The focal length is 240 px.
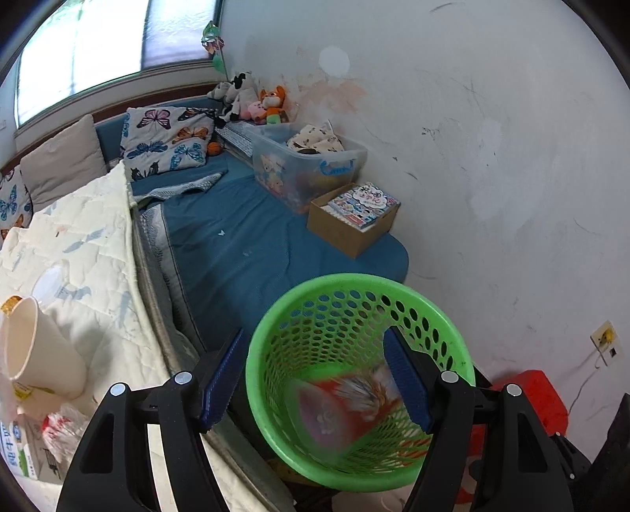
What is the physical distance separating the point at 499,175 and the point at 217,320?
85.7 centimetres

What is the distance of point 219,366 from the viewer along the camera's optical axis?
8.3 cm

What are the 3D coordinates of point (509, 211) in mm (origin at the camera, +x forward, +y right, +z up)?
(516, 560, 162)

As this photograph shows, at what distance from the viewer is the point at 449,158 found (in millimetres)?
608

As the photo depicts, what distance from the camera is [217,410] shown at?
7.0cm

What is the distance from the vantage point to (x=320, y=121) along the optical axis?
96.3cm

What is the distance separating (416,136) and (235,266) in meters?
0.71

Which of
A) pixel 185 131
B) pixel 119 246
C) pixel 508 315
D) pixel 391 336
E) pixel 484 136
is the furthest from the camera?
pixel 185 131

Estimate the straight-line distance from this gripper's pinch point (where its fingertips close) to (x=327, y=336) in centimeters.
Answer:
27.5

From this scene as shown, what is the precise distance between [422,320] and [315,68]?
1123 mm

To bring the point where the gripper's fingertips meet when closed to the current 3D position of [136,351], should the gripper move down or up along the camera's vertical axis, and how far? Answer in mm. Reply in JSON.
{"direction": "down", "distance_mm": 43}

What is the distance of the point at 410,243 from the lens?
0.86 metres

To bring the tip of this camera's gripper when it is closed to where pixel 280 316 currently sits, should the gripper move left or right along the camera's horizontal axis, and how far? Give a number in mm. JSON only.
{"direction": "left", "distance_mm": 38}

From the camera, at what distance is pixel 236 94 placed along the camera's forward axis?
3.735 ft

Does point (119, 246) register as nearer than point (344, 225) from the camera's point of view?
Yes

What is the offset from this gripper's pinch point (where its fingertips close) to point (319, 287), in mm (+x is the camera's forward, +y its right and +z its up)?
(178, 7, 10)

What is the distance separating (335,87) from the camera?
810 millimetres

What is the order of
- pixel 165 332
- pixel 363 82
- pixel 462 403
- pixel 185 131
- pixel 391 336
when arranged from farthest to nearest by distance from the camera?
pixel 185 131
pixel 363 82
pixel 165 332
pixel 391 336
pixel 462 403

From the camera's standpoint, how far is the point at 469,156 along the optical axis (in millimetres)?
555

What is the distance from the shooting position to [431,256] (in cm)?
80.0

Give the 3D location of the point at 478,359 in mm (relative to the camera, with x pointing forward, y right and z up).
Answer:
(742, 647, -360)

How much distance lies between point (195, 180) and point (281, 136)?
463 mm

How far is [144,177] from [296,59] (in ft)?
3.33

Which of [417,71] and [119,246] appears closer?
[119,246]

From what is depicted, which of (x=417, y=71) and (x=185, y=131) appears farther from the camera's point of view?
(x=185, y=131)

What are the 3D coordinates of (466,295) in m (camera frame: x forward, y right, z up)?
(0.727, 0.535, -0.098)

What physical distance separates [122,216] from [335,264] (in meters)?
0.58
